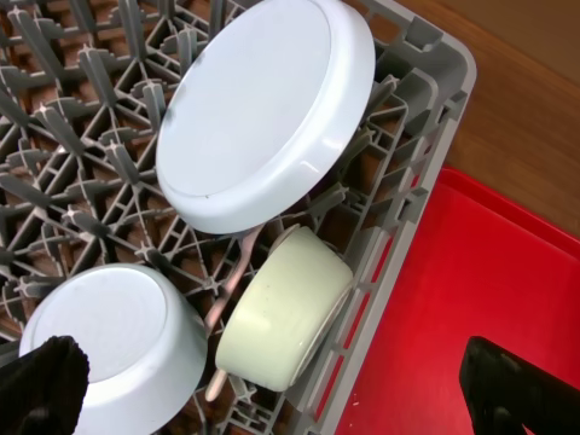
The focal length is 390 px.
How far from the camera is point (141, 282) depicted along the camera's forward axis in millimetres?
252

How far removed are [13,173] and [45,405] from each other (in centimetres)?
30.7

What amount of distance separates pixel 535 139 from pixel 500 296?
0.618ft

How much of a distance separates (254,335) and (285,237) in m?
0.063

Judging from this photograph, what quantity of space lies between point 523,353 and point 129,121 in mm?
447

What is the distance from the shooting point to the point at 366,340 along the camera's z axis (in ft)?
0.885

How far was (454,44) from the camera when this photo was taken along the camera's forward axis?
0.332 meters

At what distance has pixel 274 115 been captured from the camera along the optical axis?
22.3cm

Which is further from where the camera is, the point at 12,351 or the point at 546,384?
the point at 12,351

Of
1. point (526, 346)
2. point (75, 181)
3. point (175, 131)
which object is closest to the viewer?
point (175, 131)

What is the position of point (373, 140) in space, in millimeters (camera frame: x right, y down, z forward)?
(84, -77, 397)

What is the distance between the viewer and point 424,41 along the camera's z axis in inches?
13.57

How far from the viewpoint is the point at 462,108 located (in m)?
0.321

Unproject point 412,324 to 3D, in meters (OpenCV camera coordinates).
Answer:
(0.118, 0.103, 0.382)

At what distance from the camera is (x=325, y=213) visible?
0.371 m

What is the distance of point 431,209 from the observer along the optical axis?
1.335 feet

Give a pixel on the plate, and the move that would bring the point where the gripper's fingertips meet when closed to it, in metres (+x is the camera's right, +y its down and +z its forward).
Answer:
(262, 115), offset (-0.011, -0.094, 0.135)

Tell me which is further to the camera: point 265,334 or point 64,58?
point 64,58
